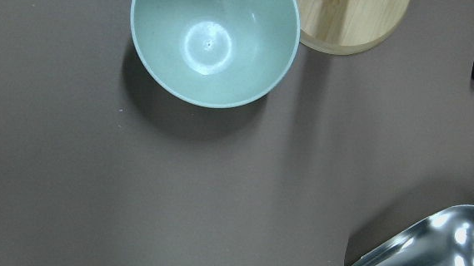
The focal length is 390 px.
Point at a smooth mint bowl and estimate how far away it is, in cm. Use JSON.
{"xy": [216, 29], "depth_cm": 35.3}
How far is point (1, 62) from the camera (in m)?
0.333
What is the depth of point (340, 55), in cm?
37.5
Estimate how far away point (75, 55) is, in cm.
34.2
